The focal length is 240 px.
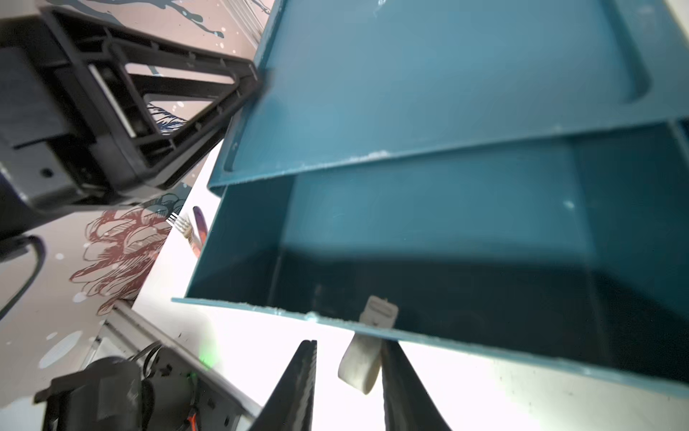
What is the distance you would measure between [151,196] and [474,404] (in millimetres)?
294

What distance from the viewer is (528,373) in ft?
0.713

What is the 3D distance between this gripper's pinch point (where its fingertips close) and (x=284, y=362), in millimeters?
266

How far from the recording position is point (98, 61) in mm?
86

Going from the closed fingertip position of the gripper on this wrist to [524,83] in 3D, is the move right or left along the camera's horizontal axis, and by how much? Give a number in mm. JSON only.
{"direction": "right", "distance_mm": 64}

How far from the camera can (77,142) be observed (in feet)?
0.265

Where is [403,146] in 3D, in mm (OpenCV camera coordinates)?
(23, -24, 94)

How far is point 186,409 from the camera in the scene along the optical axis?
0.316 metres

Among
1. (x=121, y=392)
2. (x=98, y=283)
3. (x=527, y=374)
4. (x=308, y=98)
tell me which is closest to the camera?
(x=308, y=98)

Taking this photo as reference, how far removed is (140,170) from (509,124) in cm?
13.3

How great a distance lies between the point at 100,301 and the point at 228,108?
0.640 m

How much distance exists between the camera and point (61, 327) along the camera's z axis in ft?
1.542

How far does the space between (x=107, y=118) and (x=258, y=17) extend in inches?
31.19

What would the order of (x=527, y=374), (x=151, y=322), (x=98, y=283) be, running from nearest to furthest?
(x=527, y=374) → (x=151, y=322) → (x=98, y=283)

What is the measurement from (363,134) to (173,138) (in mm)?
78

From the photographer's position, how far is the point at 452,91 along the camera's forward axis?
0.098 metres

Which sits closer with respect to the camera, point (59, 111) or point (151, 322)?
point (59, 111)

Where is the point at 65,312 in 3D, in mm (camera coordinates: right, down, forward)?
(-545, 179, 470)

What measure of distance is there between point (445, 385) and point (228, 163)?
0.267 meters

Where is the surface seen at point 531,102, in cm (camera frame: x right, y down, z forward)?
(6.5, -3.6, 8.3)

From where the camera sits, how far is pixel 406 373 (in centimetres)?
6.9

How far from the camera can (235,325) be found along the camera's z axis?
1.199 ft

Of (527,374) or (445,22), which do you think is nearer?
(445,22)

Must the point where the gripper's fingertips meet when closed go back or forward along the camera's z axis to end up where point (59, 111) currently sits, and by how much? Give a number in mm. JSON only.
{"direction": "back", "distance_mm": 19}

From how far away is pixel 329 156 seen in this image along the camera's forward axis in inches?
4.21

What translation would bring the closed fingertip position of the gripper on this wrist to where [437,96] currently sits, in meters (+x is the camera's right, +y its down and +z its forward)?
(0.038, -0.096, 0.005)

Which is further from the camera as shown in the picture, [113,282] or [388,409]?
[113,282]
